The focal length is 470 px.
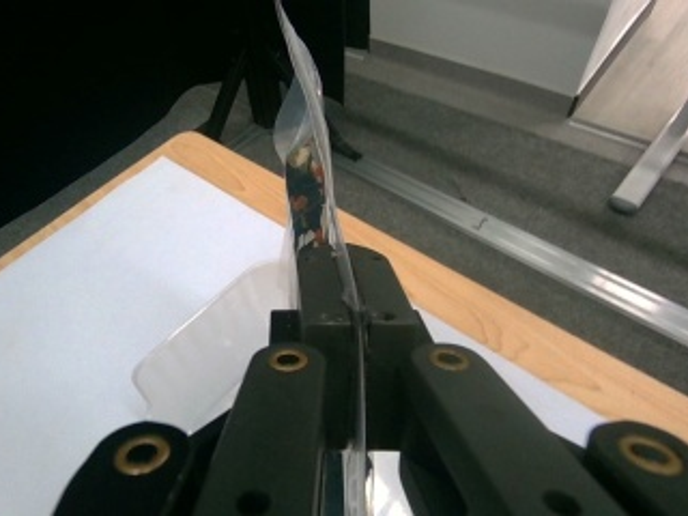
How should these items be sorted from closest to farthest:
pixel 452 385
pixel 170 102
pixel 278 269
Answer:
pixel 452 385
pixel 278 269
pixel 170 102

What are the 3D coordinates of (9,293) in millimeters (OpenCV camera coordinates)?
(-316, 34, 411)

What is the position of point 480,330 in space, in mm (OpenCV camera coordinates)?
(111, 59, 397)

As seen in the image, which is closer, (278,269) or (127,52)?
(278,269)

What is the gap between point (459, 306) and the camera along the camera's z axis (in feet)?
1.347

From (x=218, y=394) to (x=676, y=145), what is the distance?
1497 mm

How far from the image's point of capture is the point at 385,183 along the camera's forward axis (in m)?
1.390

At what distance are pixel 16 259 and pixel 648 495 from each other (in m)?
0.531

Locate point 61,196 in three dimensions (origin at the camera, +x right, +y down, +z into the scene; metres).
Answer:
(-0.887, -0.193, 1.382)

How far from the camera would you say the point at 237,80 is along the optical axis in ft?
4.491

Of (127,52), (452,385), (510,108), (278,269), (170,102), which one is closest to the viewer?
(452,385)

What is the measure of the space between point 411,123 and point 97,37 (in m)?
0.951

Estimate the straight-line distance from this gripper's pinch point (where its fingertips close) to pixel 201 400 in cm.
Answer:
26.2

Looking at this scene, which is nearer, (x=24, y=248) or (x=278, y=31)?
(x=24, y=248)

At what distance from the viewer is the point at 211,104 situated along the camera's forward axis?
155.3 cm

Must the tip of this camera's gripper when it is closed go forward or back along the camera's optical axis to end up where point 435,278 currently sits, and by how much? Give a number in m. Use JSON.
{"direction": "forward", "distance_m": 0.316}

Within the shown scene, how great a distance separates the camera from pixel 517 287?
117.2 cm

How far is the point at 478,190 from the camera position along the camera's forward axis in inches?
53.75

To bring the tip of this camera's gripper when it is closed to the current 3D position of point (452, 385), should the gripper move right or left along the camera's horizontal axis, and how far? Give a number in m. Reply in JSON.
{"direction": "right", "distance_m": 0.017}

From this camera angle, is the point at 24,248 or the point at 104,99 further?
the point at 104,99

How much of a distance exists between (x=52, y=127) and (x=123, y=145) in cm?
21.9

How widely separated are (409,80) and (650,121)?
2.461ft

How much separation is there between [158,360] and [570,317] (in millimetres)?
1057

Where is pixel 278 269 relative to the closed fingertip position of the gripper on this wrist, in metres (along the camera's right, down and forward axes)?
(-0.044, 0.002, 0.210)

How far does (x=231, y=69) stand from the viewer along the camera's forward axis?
1.358m

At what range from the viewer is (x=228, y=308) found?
310mm

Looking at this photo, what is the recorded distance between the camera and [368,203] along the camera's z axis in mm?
1352
